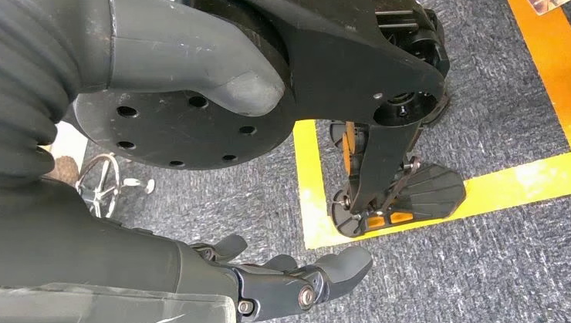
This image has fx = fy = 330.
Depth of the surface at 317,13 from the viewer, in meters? 0.192 m.
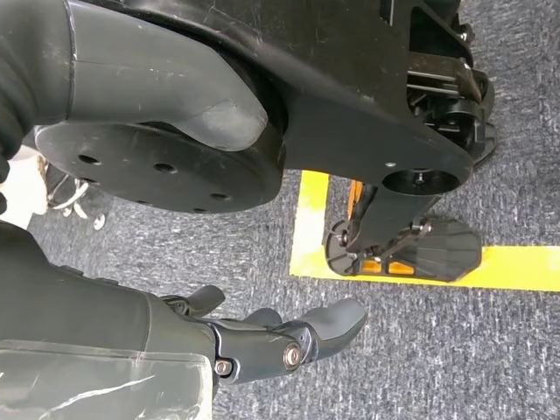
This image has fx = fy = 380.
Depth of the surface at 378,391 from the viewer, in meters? 0.668 m.
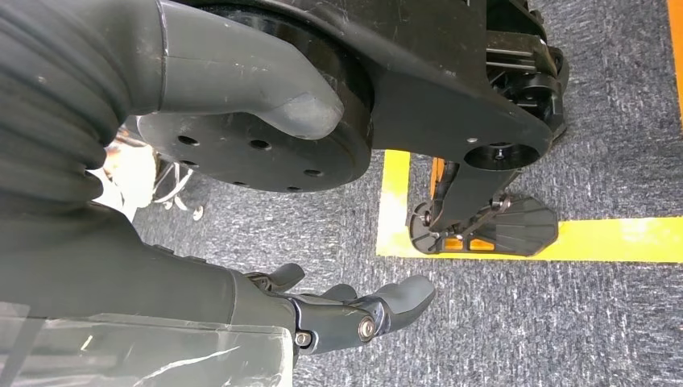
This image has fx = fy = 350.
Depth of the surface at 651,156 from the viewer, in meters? 0.566 m.
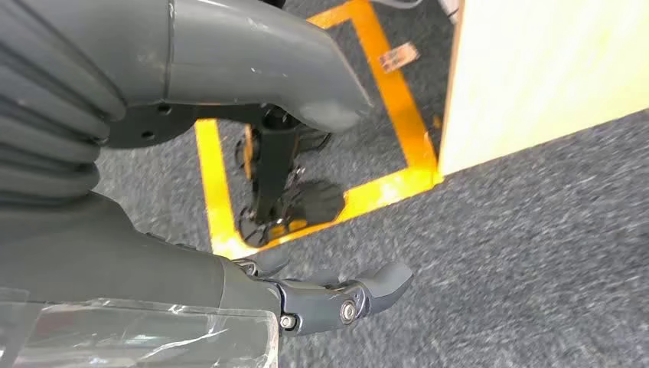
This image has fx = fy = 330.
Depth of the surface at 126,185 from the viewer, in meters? 1.022 m.
